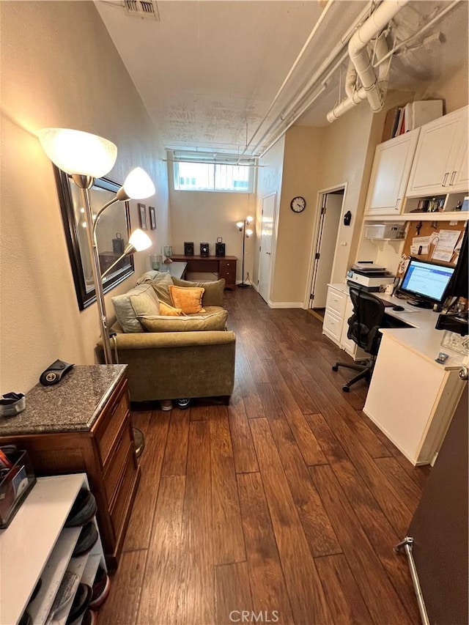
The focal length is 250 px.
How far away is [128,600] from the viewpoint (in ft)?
3.46

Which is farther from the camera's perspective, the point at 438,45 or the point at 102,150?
the point at 438,45

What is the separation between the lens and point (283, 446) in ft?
5.92

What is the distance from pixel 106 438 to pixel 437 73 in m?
3.91

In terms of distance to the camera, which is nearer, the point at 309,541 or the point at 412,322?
the point at 309,541

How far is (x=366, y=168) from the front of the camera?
2998mm

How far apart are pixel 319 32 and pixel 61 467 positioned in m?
3.25

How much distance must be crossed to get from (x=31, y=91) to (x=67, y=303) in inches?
40.0

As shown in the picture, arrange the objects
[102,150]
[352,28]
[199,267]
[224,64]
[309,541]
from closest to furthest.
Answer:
[102,150]
[309,541]
[352,28]
[224,64]
[199,267]

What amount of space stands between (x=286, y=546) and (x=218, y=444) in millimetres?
706

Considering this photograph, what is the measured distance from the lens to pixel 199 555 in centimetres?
120

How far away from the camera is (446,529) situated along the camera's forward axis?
95cm

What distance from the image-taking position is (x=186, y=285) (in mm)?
3320

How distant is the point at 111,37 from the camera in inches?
83.7

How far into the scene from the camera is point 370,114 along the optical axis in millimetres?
2836

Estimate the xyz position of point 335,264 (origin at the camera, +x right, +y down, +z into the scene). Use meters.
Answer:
(1.48, -0.70, 3.71)

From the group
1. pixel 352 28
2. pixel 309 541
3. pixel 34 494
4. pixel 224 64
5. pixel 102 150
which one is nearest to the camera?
pixel 34 494

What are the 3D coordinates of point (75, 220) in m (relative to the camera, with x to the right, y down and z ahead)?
(-0.97, -0.56, 1.55)

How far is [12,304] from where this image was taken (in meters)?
1.05

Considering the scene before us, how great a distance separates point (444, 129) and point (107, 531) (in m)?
3.52

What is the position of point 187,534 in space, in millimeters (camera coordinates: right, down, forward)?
(-237, 1130, 1283)

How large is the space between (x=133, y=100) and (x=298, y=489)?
13.2ft

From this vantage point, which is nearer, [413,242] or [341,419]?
[341,419]
